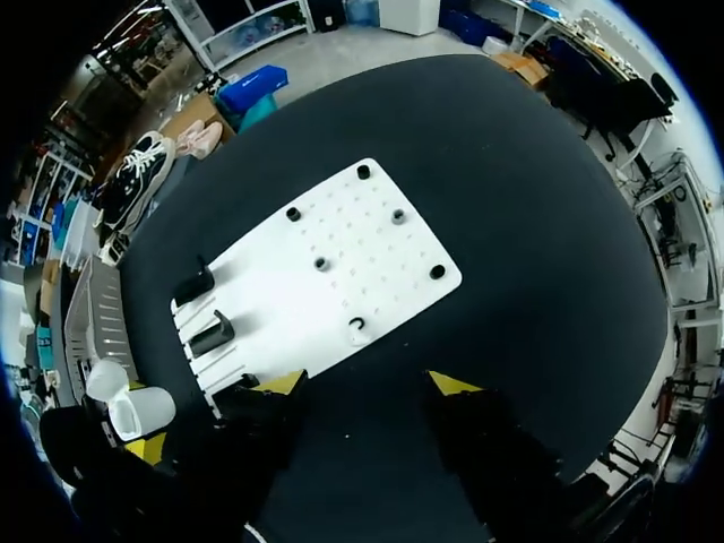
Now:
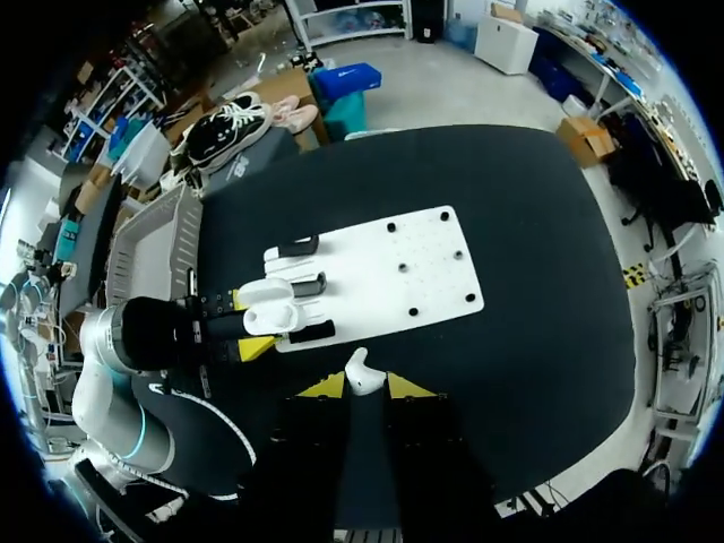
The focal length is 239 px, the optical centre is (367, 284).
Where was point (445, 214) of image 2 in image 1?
[363, 169]
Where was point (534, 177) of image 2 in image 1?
[471, 96]
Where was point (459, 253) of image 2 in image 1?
[400, 214]
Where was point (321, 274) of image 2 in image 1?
[218, 314]
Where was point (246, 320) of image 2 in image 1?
[115, 416]
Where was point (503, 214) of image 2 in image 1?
[447, 146]
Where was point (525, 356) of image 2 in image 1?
[541, 326]
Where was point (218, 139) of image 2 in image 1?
[126, 193]
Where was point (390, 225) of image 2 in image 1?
[291, 212]
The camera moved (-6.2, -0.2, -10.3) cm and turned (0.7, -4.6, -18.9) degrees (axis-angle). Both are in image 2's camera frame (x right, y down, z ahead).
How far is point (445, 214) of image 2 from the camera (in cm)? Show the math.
Match in image 1: (363, 169)
Lens distortion: too large to triangulate
Estimated depth ≈ 31.8 cm
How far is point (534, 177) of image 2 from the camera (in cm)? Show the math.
Match in image 1: (471, 96)
Lens distortion: too large to triangulate
Estimated depth ≈ 33.2 cm
